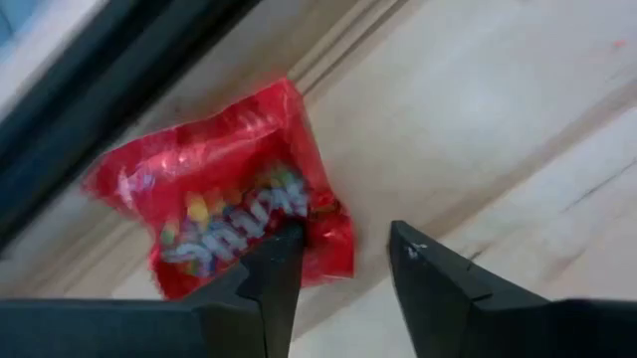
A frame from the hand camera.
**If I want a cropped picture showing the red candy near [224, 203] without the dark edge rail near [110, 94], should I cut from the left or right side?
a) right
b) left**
b)

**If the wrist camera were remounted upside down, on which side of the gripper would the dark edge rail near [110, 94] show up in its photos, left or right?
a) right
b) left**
a)

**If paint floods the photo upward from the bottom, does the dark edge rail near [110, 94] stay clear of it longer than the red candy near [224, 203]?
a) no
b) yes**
b)

